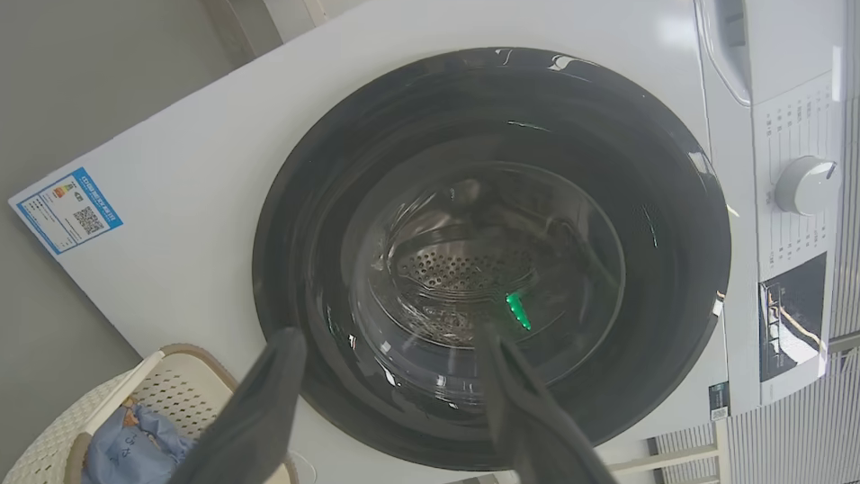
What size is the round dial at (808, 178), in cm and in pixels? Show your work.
Actual size ~ 5.7 cm
Edge pixels: (799, 214), (814, 155)
Apparent size = sqrt((814 - 799)**2 + (214 - 155)**2) = 61 px
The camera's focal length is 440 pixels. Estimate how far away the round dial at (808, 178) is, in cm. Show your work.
Distance from the camera = focal length * actual size / apparent size = 440 * 5.7 / 61 = 41.1 cm
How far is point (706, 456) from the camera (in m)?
1.637
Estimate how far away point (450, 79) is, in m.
0.367
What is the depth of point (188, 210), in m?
0.456
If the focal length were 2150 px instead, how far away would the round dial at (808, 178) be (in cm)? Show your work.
Distance from the camera = focal length * actual size / apparent size = 2150 * 5.7 / 61 = 200.9 cm
